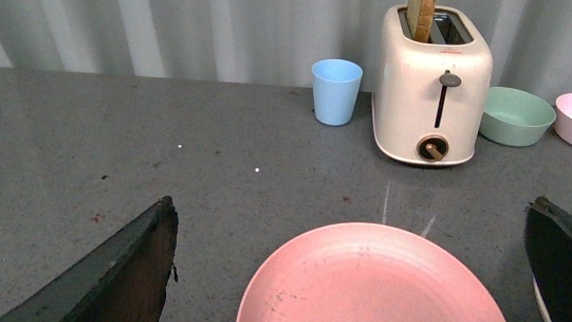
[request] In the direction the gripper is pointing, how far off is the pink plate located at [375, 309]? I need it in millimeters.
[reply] 176mm more.
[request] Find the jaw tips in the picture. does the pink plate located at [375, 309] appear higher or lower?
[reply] In the picture, the pink plate located at [375, 309] appears lower than the jaw tips.
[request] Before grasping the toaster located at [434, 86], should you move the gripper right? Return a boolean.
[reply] True
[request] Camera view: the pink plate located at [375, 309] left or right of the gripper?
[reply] Right, judging by the image.
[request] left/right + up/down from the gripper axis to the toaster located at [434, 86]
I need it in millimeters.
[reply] Go 136mm right and 142mm down.
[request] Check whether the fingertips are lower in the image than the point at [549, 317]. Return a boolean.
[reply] False.
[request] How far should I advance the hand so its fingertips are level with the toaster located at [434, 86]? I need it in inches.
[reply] The toaster located at [434, 86] is 14.8in ahead.
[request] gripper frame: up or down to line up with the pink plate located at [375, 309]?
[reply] The gripper should go down.
